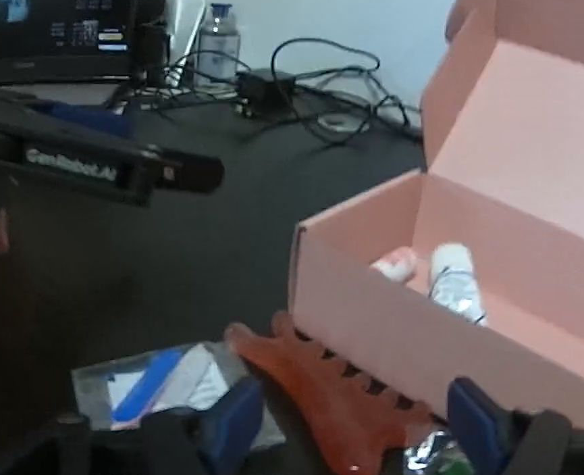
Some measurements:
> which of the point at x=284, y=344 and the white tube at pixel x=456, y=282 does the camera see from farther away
The white tube at pixel x=456, y=282 sits farther back.
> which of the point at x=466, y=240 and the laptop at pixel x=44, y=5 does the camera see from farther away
The laptop at pixel x=44, y=5 sits farther back.
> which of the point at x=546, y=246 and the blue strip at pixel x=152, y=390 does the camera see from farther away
The point at x=546, y=246 sits farther back.
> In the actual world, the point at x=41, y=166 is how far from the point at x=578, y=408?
Approximately 21.5 centimetres.
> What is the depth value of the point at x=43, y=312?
About 24.9 centimetres from the camera.
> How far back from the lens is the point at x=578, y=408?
About 15.4 centimetres from the camera.
